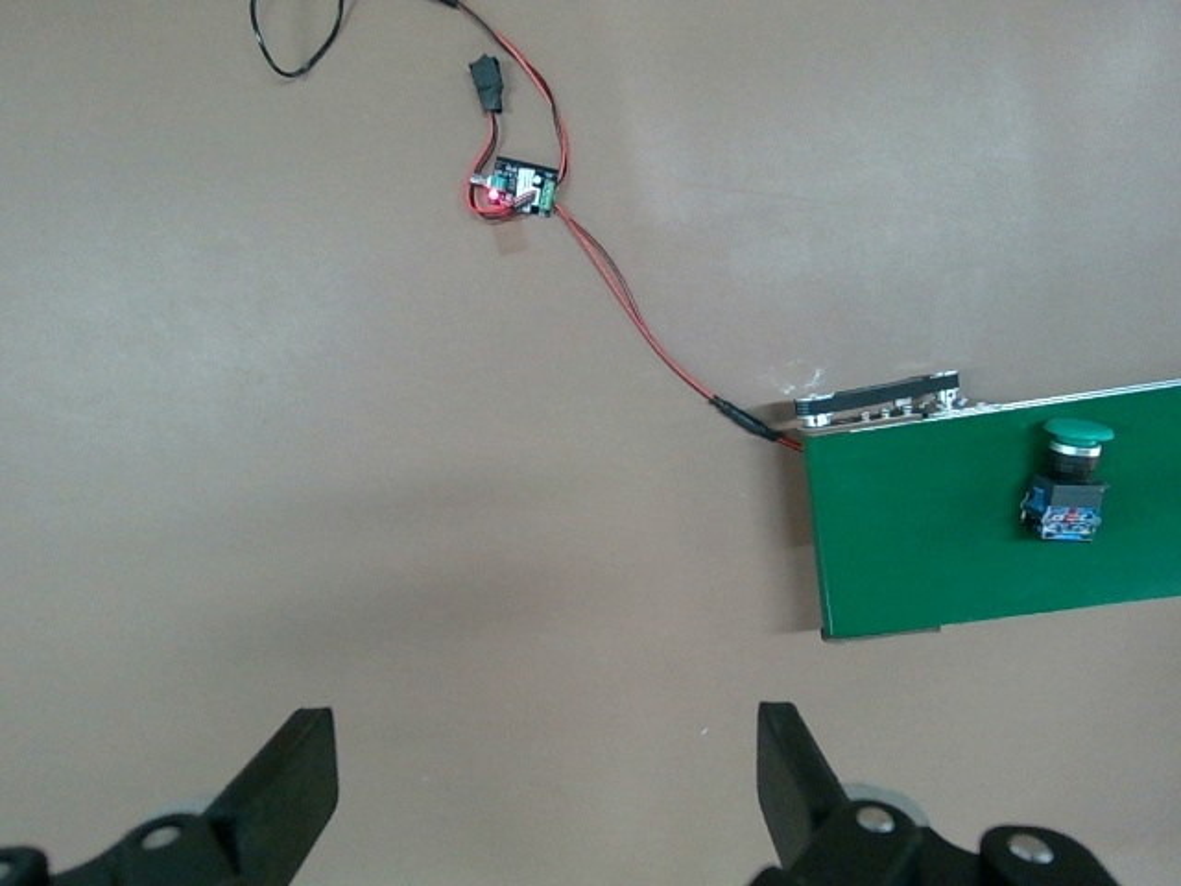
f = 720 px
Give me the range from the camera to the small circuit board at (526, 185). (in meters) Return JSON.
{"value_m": 0.532}
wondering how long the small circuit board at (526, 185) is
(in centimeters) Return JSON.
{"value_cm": 5.3}
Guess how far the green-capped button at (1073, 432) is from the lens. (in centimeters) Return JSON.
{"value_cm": 46.9}
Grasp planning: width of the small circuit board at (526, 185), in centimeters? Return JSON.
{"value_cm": 3.5}
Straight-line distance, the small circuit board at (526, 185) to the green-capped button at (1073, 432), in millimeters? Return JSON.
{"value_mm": 416}
